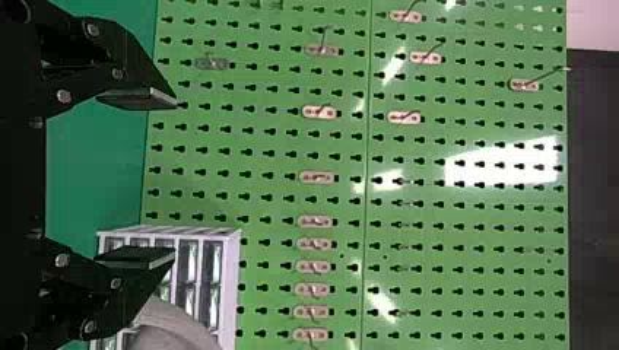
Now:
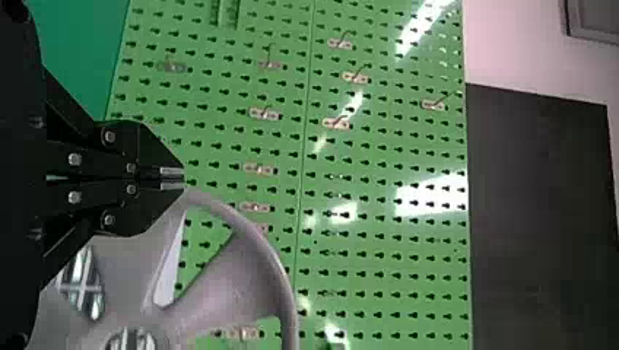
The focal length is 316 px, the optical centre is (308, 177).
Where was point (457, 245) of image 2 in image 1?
[552, 255]
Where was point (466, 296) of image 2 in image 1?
[563, 314]
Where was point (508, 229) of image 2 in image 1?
[615, 230]
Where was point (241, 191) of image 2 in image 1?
[299, 204]
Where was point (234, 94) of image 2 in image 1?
[283, 90]
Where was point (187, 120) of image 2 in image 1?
[233, 125]
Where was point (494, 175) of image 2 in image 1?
[598, 165]
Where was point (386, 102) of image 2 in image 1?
[464, 86]
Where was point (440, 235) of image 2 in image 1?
[531, 244]
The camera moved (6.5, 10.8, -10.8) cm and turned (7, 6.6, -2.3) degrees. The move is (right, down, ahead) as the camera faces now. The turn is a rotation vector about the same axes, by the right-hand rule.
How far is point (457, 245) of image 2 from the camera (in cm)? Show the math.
Same point in image 1: (552, 255)
Lens distortion: small
Corrected for the turn = (552, 255) rotated by (-7, -6.6, 2.3) degrees = (502, 298)
Disparity in y = 298 - 245 = 53 px
Pixels from centre = 298 - 177 = 121 px
Depth = (focal length × move down - pixels from centre × move ahead) / disparity = (316 × 10.8 - 121 × (-10.8)) / 53 = (3412.8 - (-1306.8)) / 53 = 4719.6 / 53 = 89.0 cm
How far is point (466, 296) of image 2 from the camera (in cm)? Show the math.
Same point in image 1: (563, 314)
Lens distortion: small
Corrected for the turn = (563, 314) rotated by (-7, -6.6, 2.3) degrees = (515, 358)
Disparity in y = 358 - 296 = 62 px
Pixels from centre = 358 - 177 = 181 px
Depth = (focal length × move down - pixels from centre × move ahead) / disparity = (316 × 10.8 - 181 × (-10.8)) / 62 = (3412.8 - (-1954.8)) / 62 = 5367.6 / 62 = 86.6 cm
